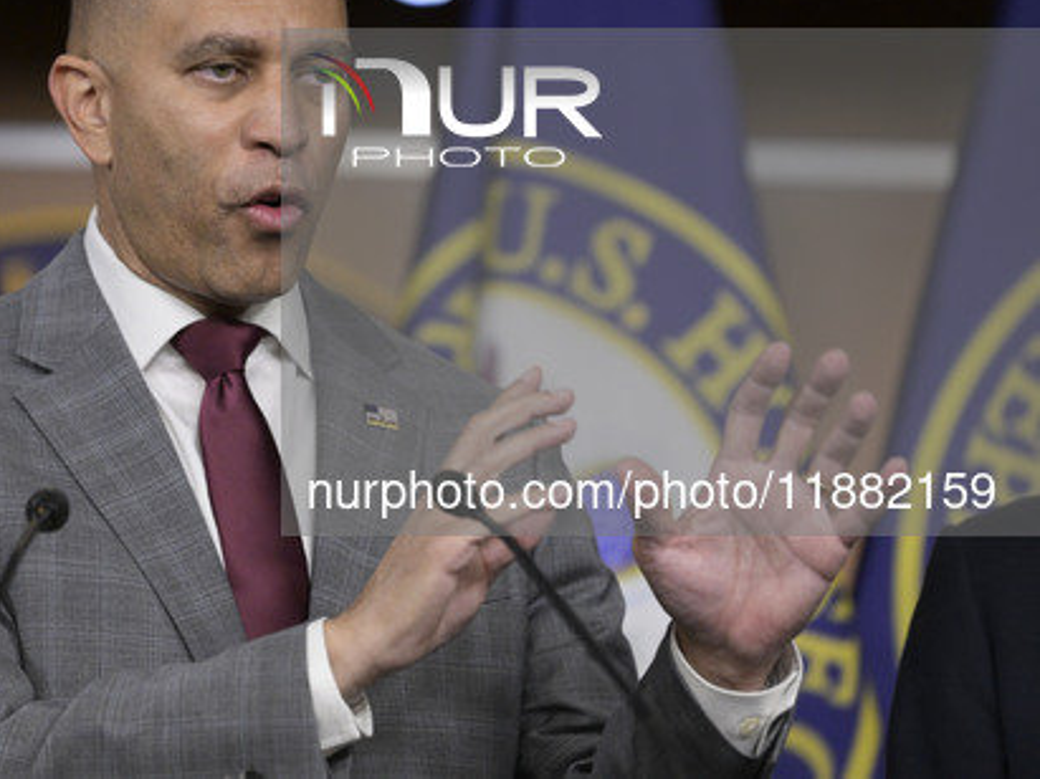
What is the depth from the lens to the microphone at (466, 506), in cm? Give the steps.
Edges: (432, 480), (640, 697)
True size across the line of sight ~ 14.3 cm
Size in the image = sqrt((640 - 432)**2 + (697 - 480)**2) = 301 px
Focal length ~ 6730 px
Depth = focal length * true size / size in the image = 6730 * 14.3 / 301 = 319.7 cm
